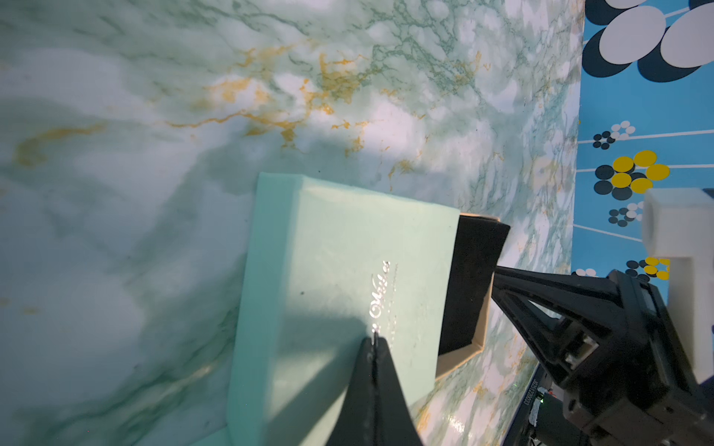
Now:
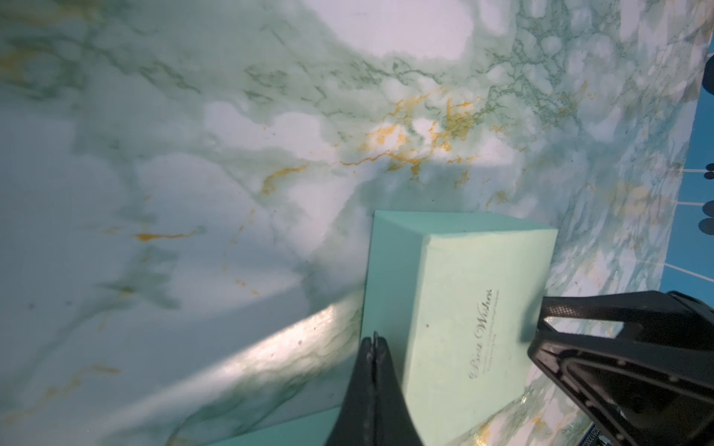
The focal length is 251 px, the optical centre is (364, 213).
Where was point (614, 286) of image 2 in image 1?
[533, 249]
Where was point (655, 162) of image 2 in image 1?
[553, 133]
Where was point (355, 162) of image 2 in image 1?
[191, 124]
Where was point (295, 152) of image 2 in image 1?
[79, 106]
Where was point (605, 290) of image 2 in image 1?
[526, 253]
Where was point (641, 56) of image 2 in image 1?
[527, 34]
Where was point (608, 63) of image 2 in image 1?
[499, 36]
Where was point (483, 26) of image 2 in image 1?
out of view
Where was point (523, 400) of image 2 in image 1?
[461, 373]
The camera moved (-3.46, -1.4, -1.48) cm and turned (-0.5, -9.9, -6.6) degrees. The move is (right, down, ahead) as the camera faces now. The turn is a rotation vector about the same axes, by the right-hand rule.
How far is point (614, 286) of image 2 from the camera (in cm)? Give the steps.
Match in image 1: (533, 249)
Lens distortion: small
With the camera's turn undone = (533, 249) rotated by (0.5, 9.9, 6.6) degrees = (598, 277)
Shift in x = 598 − 614 = -16 px
Pixels from centre = 598 − 364 = 234 px
Depth = (focal length × move right − pixels from centre × move ahead) ÷ shift = (251 × (-3.46) − 234 × (-1.48)) ÷ (-16) = (-868.46 − (-346.32)) ÷ (-16) = -522.14 ÷ (-16) = 32.6 cm
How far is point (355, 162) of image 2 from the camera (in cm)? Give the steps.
Match in image 1: (191, 124)
Lens distortion: small
With the camera's turn undone = (191, 124) rotated by (0.5, 9.9, 6.6) degrees = (258, 114)
Shift in x = 258 − 355 = -97 px
Pixels from centre = 258 − 364 = -106 px
Depth = (focal length × move right − pixels from centre × move ahead) ÷ shift = (251 × (-3.46) − (-106) × (-1.48)) ÷ (-97) = (-868.46 − 156.88) ÷ (-97) = -1025.34 ÷ (-97) = 10.6 cm
